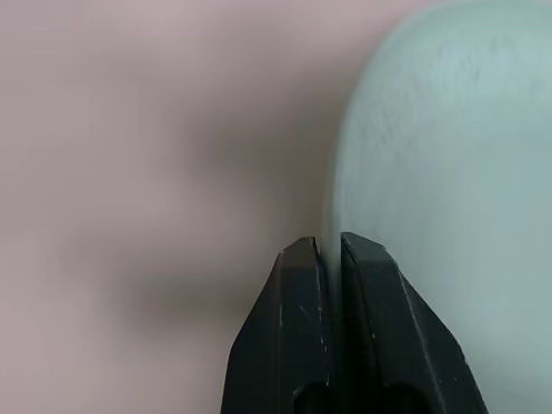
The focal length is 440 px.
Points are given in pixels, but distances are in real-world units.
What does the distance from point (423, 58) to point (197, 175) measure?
0.260ft

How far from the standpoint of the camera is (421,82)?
5.30 inches

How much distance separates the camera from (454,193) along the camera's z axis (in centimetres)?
12.6

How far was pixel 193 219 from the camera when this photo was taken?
0.406ft

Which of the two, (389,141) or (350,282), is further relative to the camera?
(389,141)

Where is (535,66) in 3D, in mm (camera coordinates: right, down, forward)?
(91, -49, 149)

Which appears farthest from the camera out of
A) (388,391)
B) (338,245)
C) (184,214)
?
(184,214)

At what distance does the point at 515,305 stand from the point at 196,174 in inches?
3.83

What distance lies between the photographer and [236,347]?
67 mm

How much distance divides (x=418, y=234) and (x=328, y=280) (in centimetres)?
4.8

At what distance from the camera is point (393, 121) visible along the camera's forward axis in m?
0.13

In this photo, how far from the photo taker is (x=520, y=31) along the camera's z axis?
0.14m

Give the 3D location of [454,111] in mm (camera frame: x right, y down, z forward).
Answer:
(57, -30, 137)

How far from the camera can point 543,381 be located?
0.11 meters

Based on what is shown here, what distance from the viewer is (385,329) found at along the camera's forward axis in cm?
6.6

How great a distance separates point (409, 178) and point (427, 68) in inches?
1.52

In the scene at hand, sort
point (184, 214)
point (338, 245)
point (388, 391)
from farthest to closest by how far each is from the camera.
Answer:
1. point (184, 214)
2. point (338, 245)
3. point (388, 391)

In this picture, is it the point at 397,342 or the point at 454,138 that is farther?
the point at 454,138

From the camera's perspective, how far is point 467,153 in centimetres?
13.2

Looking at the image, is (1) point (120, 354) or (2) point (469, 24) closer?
(1) point (120, 354)

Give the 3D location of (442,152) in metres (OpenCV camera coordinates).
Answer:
(0.050, -0.016, 0.131)

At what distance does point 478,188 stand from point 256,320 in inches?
3.58
